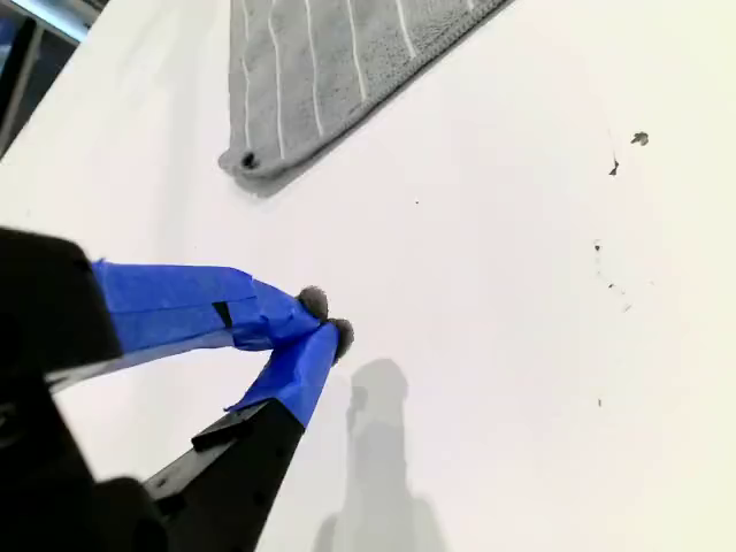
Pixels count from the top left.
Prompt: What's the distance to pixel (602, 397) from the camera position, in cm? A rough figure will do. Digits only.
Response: 12

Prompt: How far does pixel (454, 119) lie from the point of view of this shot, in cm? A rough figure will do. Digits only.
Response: 17

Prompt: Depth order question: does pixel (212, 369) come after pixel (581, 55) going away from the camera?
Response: yes

